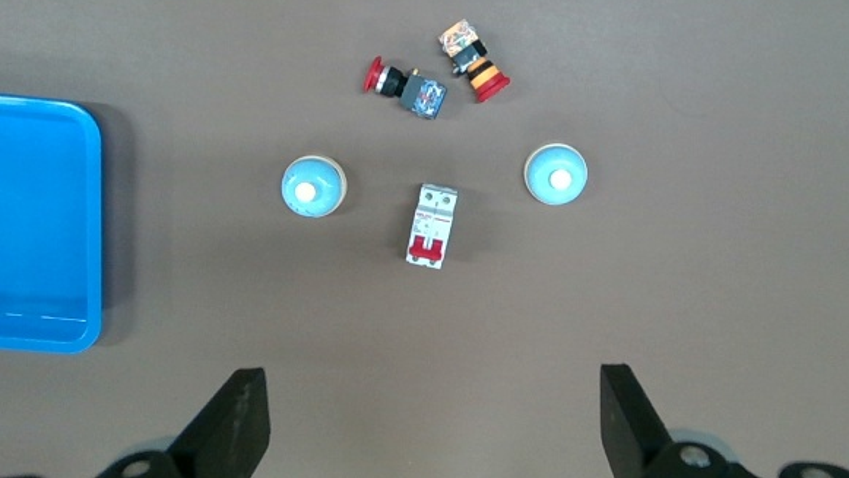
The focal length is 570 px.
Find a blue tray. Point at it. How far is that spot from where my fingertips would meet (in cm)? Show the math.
Where the fingertips would meet: pixel (433, 376), depth ≈ 16.4 cm
Blue tray: pixel (44, 228), depth ≈ 59.3 cm
Forward = object depth − fingertip depth = 59.3 − 16.4 = 42.9 cm
Right of the fingertips ≈ -44.1 cm
Down from the fingertips ≈ 0.2 cm
Distance = √(forward² + right² + down²) = √(42.9² + (-44.1)² + 0.2²) = 61.5 cm
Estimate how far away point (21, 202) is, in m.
0.59
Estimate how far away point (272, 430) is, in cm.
63.5
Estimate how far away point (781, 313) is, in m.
0.62
